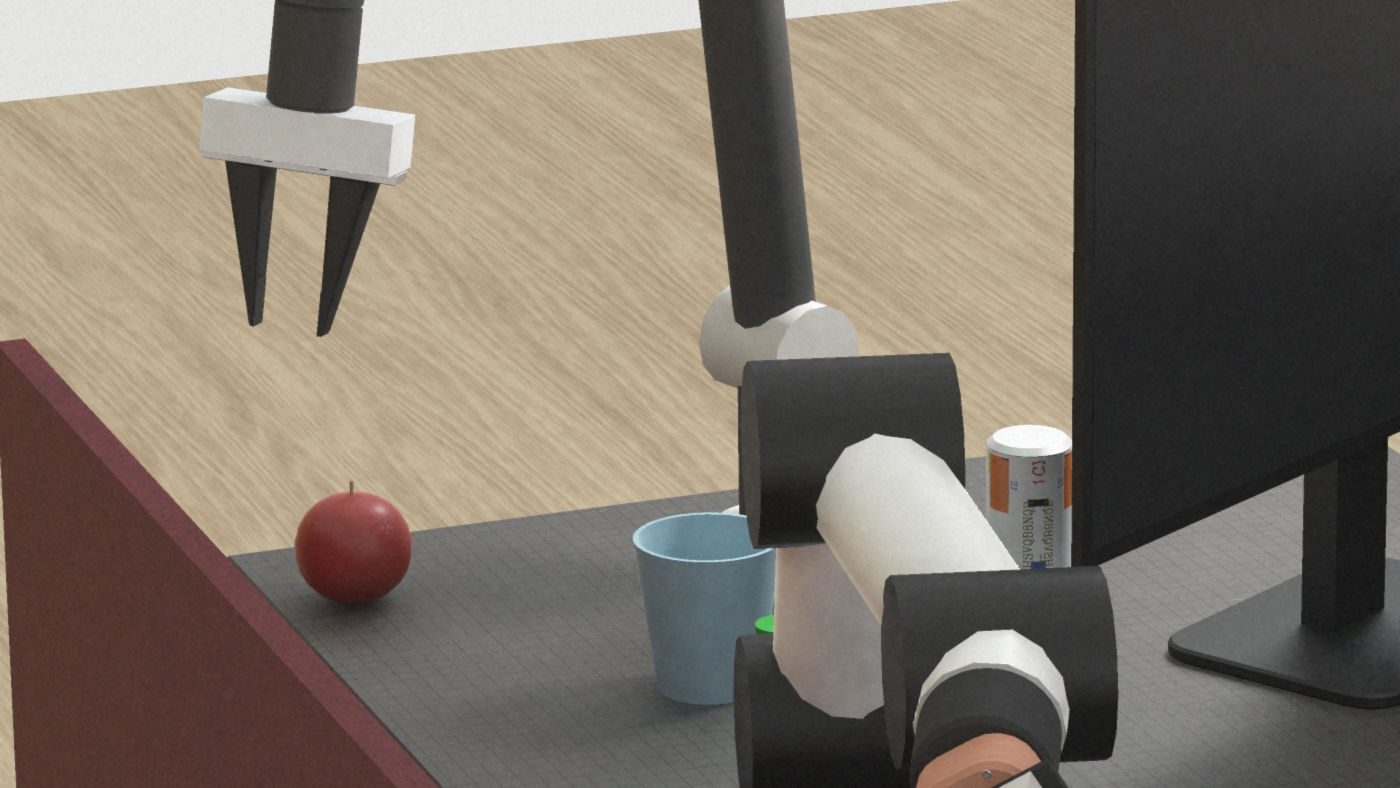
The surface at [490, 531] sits 4.17 m from the camera.
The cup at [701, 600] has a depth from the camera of 3.83 m.
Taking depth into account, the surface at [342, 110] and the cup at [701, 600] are 0.37 m apart.
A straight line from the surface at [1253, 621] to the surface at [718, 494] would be 0.44 m long.
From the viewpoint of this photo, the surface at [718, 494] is 4.24 m away.
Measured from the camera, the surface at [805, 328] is 4.00 m away.
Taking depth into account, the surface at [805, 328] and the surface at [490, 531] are 0.30 m apart.
